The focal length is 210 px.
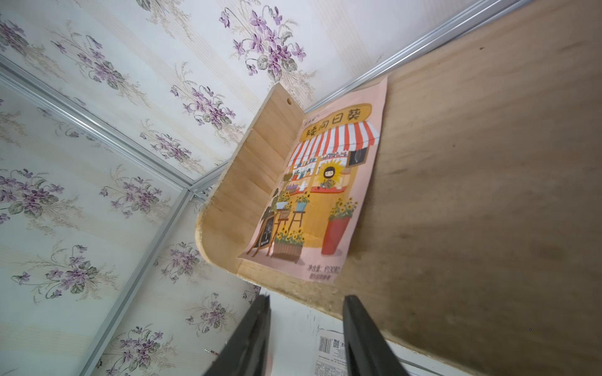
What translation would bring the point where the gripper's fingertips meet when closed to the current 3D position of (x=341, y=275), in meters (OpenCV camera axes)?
(0.022, -0.002, 0.030)

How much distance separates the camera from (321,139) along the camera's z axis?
0.212 meters

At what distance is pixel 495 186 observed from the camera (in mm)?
97

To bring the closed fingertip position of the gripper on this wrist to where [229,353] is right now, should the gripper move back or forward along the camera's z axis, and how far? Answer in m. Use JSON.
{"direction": "back", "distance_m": 0.029}

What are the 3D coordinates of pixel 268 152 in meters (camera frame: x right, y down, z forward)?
(-0.039, -0.036, 0.234)

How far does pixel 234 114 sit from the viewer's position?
477mm

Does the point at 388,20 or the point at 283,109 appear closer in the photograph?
the point at 283,109

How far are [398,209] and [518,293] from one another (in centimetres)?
5.7

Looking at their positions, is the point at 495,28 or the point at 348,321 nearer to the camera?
the point at 348,321

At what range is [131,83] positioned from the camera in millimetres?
466

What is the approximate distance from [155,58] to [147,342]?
0.671 metres

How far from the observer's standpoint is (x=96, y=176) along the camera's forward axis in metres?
0.569

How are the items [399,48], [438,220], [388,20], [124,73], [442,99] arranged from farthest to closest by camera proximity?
[124,73] → [399,48] → [388,20] → [442,99] → [438,220]

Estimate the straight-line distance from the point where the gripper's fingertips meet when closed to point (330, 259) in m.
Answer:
0.039

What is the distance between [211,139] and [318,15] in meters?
0.381

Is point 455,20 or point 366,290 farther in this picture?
point 455,20

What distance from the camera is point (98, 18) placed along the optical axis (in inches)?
14.71

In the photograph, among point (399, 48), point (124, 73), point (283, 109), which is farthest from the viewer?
point (124, 73)

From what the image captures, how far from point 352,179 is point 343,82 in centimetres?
27.2

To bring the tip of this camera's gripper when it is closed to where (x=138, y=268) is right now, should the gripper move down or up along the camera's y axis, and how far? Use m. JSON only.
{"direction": "down", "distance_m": 0.159}

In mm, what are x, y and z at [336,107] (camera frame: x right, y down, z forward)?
(36, -80, 228)

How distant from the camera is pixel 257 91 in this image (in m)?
0.421

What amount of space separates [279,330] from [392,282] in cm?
66.8

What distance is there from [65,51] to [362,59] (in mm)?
598

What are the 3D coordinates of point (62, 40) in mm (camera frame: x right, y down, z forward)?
(-476, -269, 416)

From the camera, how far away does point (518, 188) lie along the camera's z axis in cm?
9.1

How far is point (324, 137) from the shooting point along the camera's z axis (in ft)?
0.693
